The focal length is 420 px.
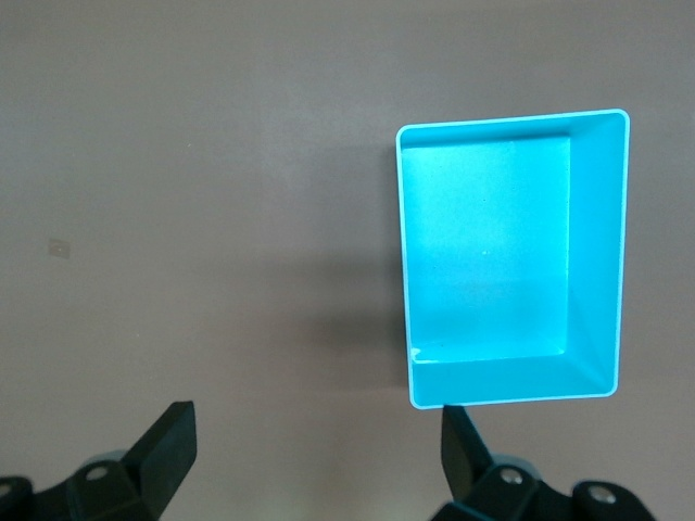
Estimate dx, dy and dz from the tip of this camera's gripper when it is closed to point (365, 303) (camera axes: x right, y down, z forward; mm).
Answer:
(31, -4, 404)

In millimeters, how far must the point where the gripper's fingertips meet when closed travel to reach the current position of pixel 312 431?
478

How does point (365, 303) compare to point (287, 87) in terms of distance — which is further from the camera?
point (365, 303)

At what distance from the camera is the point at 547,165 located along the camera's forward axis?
0.532 meters

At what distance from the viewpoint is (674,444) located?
23.62 inches

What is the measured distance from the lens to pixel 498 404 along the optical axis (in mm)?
592

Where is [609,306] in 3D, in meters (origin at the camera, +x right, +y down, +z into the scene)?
(0.301, 0.052, 0.483)

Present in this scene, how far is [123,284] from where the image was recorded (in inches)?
22.33

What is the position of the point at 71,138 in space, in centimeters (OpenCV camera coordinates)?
(-35.7, -15.9, 53.3)

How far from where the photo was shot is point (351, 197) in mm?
543

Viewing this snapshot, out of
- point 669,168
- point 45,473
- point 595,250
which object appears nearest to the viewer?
point 595,250

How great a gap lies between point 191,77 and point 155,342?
0.355m

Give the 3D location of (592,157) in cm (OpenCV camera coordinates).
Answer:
(28.4, -12.2, 48.9)

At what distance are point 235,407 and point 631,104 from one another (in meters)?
0.659

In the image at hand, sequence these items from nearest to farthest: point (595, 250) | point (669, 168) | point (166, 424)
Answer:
point (166, 424)
point (595, 250)
point (669, 168)

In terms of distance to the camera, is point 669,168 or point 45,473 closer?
point 669,168

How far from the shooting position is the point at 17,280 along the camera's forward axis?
567 mm

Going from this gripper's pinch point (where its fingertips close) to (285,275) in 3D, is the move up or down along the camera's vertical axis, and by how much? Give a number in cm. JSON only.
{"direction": "up", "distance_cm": 4.2}

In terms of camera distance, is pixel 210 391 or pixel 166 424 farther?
pixel 210 391

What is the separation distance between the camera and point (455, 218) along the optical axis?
21.52 inches

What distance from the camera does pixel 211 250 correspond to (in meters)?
0.557

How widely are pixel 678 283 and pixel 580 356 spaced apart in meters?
0.168

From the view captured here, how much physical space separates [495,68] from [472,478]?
0.519 m

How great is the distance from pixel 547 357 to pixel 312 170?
40.7 cm

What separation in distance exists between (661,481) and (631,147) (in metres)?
0.485

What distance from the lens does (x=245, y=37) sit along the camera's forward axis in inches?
20.07

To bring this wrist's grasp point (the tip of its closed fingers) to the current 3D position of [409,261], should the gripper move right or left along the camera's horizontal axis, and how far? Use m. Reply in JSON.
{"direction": "right", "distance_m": 0.090}
